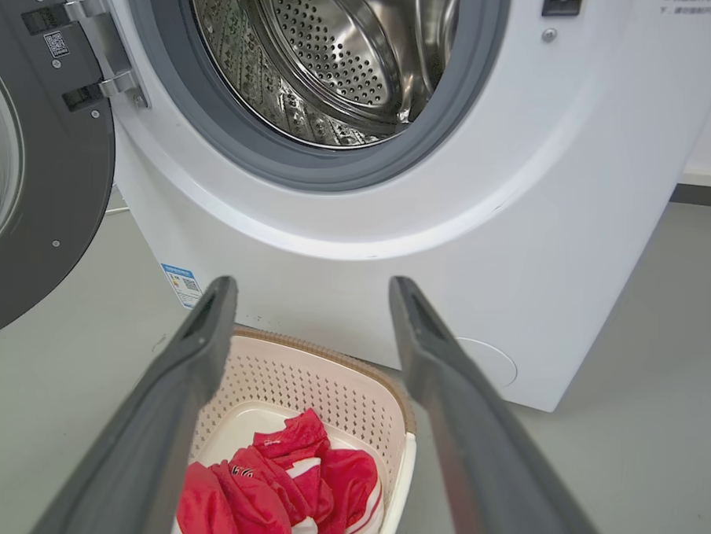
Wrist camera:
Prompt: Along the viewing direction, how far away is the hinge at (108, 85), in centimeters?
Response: ~38.7 centimeters

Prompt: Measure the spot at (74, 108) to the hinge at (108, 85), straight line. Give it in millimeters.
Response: ~47 millimeters

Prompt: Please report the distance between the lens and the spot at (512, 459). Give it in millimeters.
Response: ~67 millimeters

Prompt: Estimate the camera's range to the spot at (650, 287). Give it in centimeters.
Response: ~72.0 centimeters

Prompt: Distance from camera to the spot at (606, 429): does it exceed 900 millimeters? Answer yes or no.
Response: no

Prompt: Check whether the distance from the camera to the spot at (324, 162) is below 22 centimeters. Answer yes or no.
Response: no

